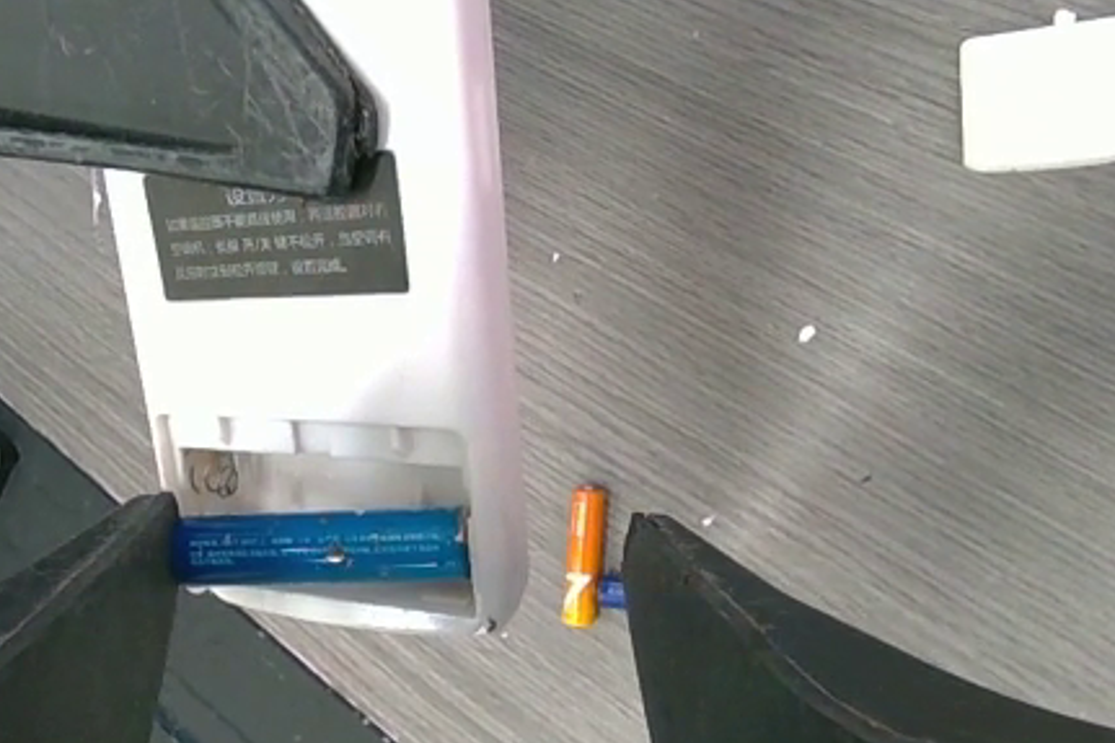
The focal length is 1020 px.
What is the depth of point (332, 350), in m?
0.13
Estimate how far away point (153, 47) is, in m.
0.12
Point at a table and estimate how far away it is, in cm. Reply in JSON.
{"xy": [831, 381], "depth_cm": 28.8}
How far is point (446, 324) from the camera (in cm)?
12.4
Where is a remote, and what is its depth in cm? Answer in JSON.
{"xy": [363, 343], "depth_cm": 12.8}
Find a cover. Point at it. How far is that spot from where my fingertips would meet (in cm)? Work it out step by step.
Where the fingertips would meet: at (401, 528), depth ≈ 14.9 cm
Cover: at (1069, 86), depth ≈ 25.8 cm
Forward = object depth - fingertip depth = 25.8 - 14.9 = 10.9 cm
Right of the fingertips ≈ 17.0 cm
Down from the fingertips ≈ -10.0 cm
Distance = sqrt(forward^2 + right^2 + down^2) = sqrt(10.9^2 + 17.0^2 + (-10.0)^2) = 22.5 cm
